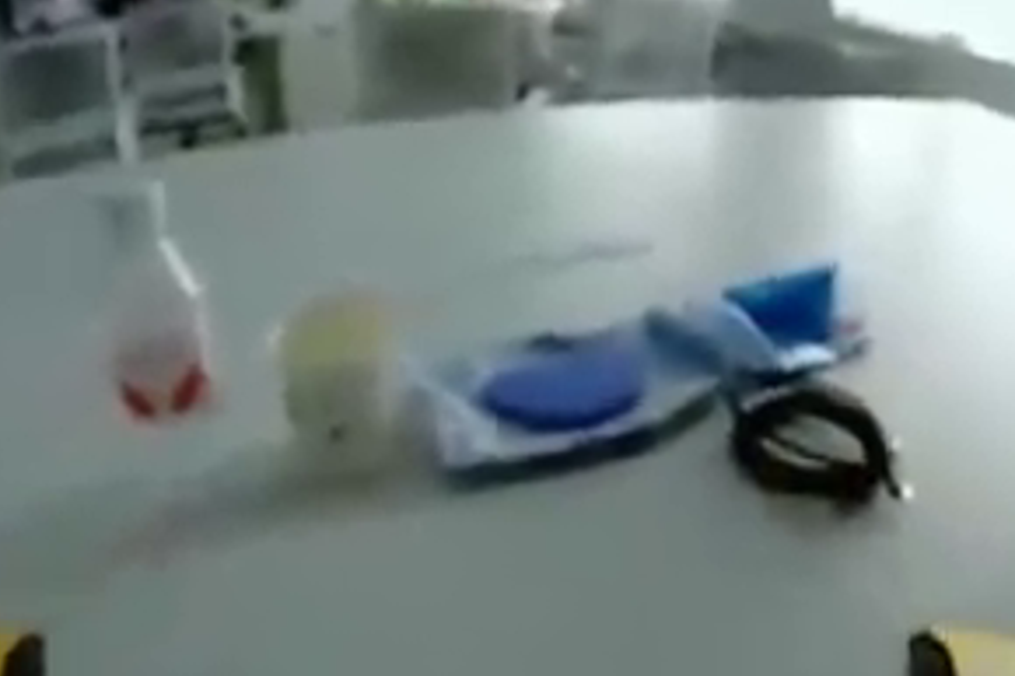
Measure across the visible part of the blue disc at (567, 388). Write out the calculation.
True size ≈ 10.2 cm
Edges: (481, 388), (642, 388)
Size in pixels = 642 - 481 = 161 px
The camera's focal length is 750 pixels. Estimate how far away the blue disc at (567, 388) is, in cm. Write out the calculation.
Distance from the camera = focal length * true size / size in pixels = 750 * 10.2 / 161 = 47.5 cm
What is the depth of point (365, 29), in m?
1.976
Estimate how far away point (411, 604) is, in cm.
32.8
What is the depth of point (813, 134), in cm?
117.5
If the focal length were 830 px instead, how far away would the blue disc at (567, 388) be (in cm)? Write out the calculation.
Distance from the camera = focal length * true size / size in pixels = 830 * 10.2 / 161 = 52.6 cm
